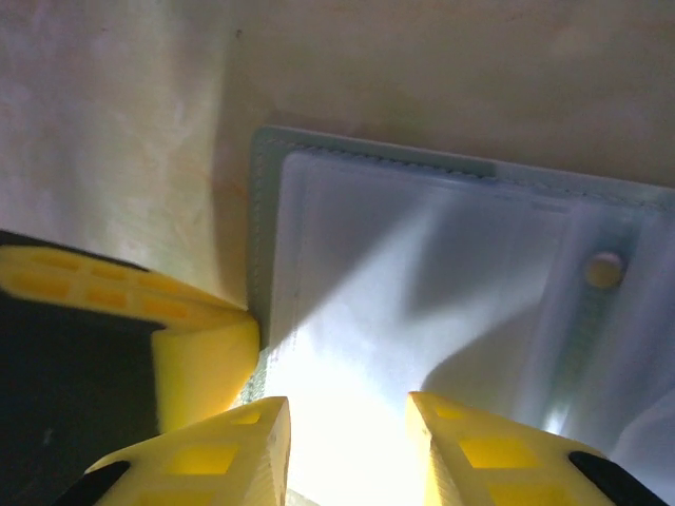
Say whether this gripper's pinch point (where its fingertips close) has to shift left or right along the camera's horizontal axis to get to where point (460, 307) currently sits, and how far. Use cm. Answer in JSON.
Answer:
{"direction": "right", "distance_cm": 2.4}

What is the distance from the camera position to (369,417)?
0.106m

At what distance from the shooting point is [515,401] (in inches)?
3.37

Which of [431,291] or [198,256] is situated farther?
[198,256]

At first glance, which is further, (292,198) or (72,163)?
(72,163)

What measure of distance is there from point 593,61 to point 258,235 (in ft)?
0.276

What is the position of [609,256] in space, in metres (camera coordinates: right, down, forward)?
(0.047, 0.001, 0.072)

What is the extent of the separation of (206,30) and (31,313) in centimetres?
7.9

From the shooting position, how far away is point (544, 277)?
7.7 centimetres

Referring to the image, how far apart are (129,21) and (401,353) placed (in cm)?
11.8

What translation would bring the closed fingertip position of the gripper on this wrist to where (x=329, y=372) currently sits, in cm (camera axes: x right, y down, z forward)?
(-0.5, -0.5, 1.6)

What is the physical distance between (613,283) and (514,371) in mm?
26

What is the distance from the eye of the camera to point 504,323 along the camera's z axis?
83 millimetres

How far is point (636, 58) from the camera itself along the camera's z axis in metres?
0.068

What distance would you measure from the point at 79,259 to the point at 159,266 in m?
0.034

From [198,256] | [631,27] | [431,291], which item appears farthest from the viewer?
[198,256]

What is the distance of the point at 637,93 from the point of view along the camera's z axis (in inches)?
2.70

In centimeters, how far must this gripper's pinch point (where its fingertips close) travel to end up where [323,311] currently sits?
2.6

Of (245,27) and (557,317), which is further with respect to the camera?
(245,27)

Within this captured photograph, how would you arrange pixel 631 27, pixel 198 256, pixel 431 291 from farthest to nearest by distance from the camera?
pixel 198 256
pixel 431 291
pixel 631 27

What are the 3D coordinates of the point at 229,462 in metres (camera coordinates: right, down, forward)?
(-0.019, 0.036, 0.071)

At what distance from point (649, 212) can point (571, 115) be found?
0.022 metres

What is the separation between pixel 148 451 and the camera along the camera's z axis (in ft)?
0.219

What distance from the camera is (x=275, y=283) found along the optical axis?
0.111 m

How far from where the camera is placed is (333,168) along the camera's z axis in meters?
0.095

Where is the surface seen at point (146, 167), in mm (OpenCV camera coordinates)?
(-61, -27, 128)

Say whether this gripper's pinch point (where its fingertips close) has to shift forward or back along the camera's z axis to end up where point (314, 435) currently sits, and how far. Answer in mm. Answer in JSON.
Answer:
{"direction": "forward", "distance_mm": 25}
